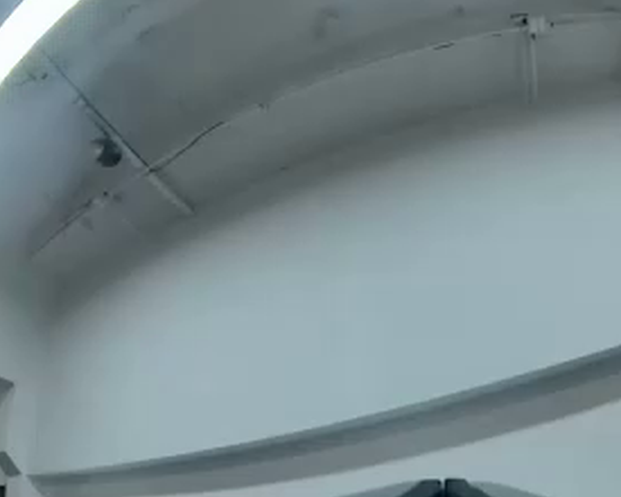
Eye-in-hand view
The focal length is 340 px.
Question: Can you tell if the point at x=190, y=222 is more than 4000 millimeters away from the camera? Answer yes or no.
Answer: No

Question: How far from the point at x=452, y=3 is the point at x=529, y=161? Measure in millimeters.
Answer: It's about 987 millimeters.

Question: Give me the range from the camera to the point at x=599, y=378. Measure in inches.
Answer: Roughly 32.7 inches.

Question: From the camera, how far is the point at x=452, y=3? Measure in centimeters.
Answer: The depth is 160.3 centimeters.

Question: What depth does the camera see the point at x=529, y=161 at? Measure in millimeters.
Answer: Depth: 1402 millimeters.

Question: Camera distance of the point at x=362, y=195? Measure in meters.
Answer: Close to 1.766 meters.

